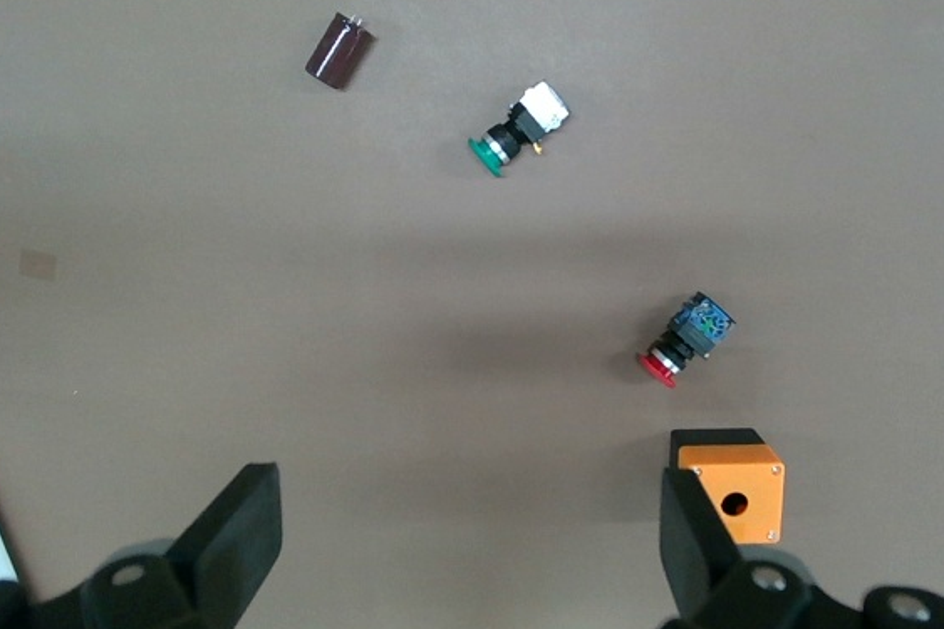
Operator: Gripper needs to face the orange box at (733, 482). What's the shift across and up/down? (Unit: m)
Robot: 0.185 meters right, 0.169 meters down.
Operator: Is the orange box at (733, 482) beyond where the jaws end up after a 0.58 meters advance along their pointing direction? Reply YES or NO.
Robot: NO.
